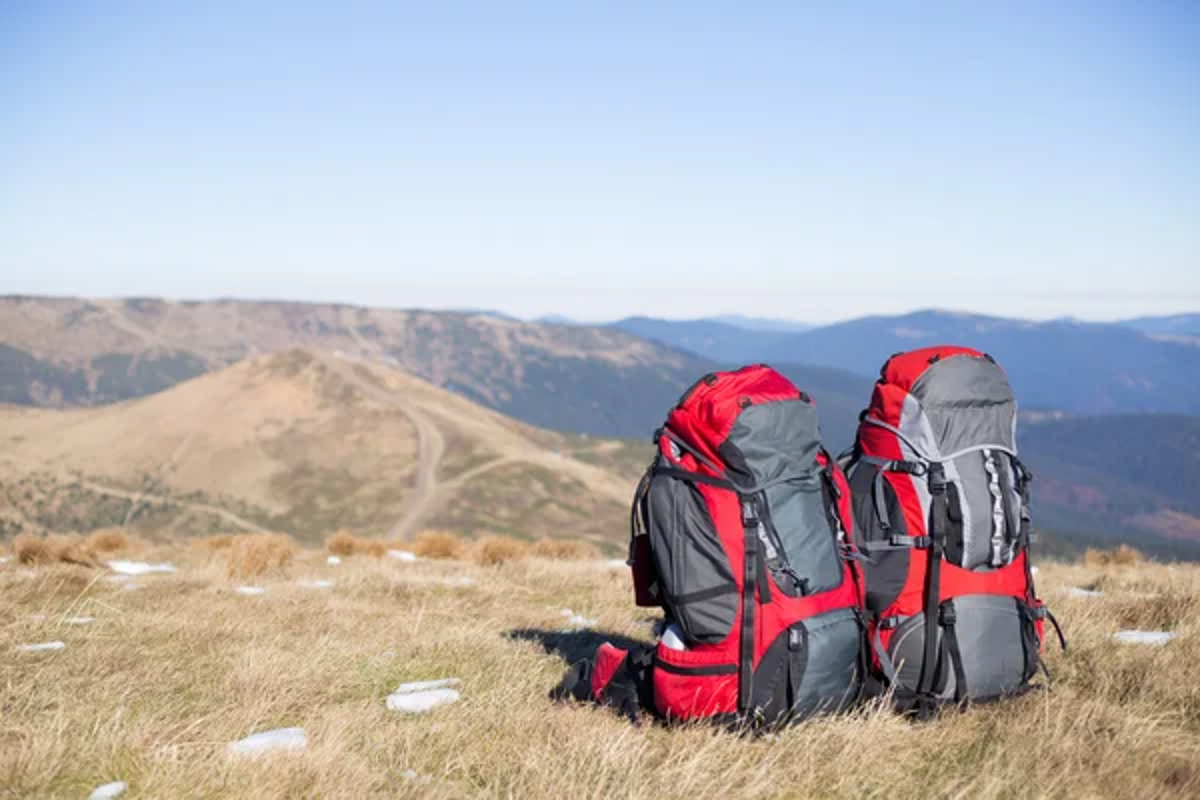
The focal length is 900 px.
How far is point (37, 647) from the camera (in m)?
6.652
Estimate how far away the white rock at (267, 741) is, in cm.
451.2
